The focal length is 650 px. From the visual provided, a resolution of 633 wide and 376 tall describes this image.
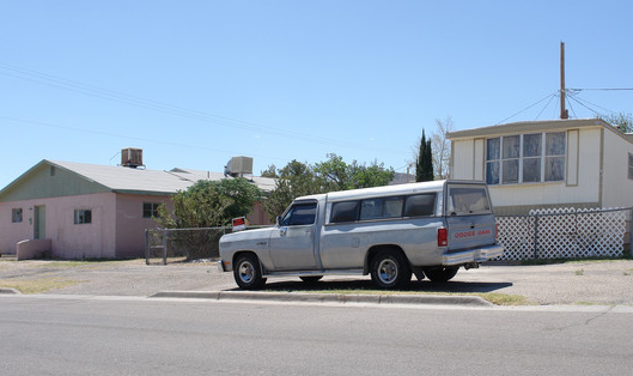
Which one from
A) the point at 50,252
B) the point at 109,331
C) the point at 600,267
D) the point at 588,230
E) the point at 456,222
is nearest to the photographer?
the point at 109,331

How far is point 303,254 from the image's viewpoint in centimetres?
1310

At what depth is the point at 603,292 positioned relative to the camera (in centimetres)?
1060

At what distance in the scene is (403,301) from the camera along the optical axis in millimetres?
11035

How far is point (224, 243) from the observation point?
14298mm

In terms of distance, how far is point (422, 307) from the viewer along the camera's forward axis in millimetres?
10462

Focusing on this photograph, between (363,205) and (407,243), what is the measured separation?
1.31 m

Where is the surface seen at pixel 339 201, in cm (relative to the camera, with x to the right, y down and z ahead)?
(45, 27, 1290)

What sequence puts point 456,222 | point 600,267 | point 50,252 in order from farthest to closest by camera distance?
point 50,252 > point 600,267 > point 456,222

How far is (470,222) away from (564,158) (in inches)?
314

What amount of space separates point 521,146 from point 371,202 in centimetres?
862

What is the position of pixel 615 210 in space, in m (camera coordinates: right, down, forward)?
(7.62, 0.56, 16.35)

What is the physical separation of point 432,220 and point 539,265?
6144 mm

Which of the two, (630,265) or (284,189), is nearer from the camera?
(630,265)

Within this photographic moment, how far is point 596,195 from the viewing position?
1811cm

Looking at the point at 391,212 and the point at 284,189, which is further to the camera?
the point at 284,189

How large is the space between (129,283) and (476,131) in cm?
1105

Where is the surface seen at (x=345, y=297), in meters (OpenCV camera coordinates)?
(0.51, 1.95, 11.65)

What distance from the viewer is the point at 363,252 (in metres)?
12.3

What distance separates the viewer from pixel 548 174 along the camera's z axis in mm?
18979

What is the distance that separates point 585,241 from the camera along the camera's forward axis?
1698cm

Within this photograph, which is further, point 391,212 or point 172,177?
point 172,177

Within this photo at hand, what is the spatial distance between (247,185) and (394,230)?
51.2 feet
